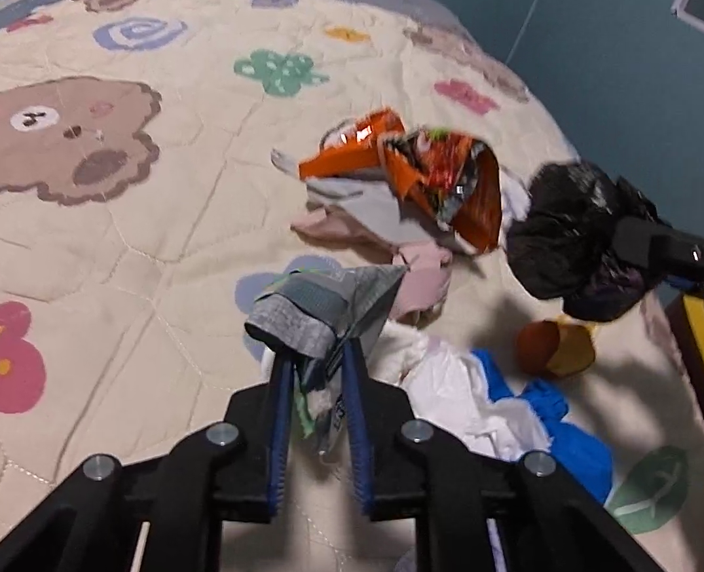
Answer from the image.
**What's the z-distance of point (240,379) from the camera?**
6.9 inches.

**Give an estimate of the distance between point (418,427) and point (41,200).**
9.9 inches.

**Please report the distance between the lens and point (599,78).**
35.0 inches.

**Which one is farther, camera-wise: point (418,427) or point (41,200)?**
Point (41,200).

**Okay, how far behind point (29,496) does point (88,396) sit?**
1.5 inches.

